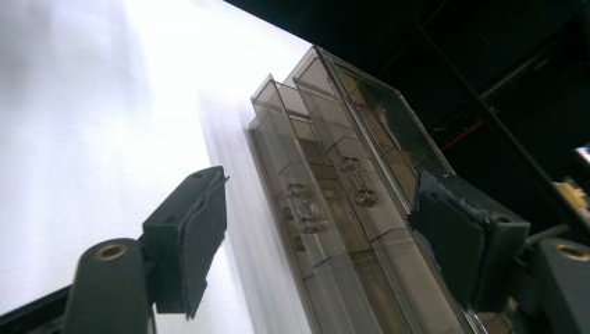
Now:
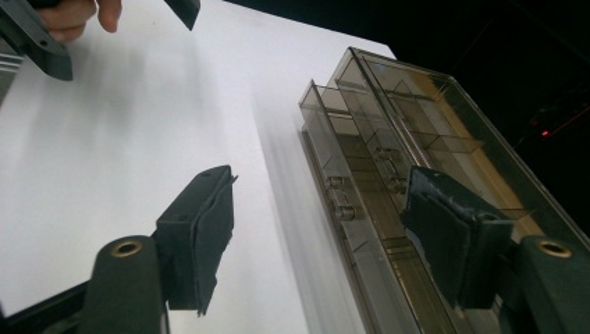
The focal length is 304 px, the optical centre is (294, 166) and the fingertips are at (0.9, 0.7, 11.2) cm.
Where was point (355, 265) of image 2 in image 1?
[310, 278]
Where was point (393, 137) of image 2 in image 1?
[360, 147]
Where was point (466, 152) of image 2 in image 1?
[409, 166]
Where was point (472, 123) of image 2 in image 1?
[413, 138]
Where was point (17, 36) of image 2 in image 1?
out of view
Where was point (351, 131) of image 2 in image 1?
[305, 135]
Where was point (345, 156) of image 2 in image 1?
[308, 163]
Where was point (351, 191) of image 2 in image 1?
[313, 201]
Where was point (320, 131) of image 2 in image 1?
[274, 132]
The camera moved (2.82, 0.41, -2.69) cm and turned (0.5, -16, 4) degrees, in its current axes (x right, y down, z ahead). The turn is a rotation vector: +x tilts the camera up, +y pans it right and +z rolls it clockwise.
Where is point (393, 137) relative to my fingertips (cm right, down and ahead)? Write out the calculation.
Match in image 1: (360, 147)
Lens distortion: small
With the camera's turn undone = (360, 147) rotated by (-0.5, 16, -4) degrees = (456, 140)
Disparity in x = 456 - 393 = 63 px
Pixels from centre = 456 - 294 = 162 px
Depth = (focal length · move right - pixels from centre · move ahead) / disparity = (304 · 2.82 - 162 · (-2.69)) / 63 = (857.28 - (-435.78)) / 63 = 1293.06 / 63 = 20.5 cm
Right of the camera = (x - centre x) · depth / focal length = (393 - 294) · 20.5 / 304 = 6.7 cm
Down from the camera = (y - centre y) · depth / focal length = (137 - 166) · 20.5 / 304 = -2.0 cm
Offset = (right, down, depth) - fingertips = (6.7, -2.0, 20.5) - (0.9, 0.7, 11.2) = (5.8, -2.7, 9.3) cm
Would closing now pinch that exact spot? no
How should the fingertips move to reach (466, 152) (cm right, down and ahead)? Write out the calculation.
Match in image 1: (409, 166)
Lens distortion: small
With the camera's turn undone = (409, 166) rotated by (-0.5, 16, -4) degrees = (520, 156)
Disparity in x = 520 - 466 = 54 px
Pixels from centre = 520 - 294 = 226 px
Depth = (focal length · move right - pixels from centre · move ahead) / disparity = (304 · 2.82 - 226 · (-2.69)) / 54 = (857.28 - (-607.94)) / 54 = 1465.22 / 54 = 27.1 cm
Right of the camera ≈ 15.6 cm
Down from the camera ≈ -1.3 cm
Offset = (right, down, depth) - fingertips = (15.6, -1.3, 27.1) - (0.9, 0.7, 11.2) = (14.7, -2.0, 15.9) cm
Would closing now pinch that exact spot? no
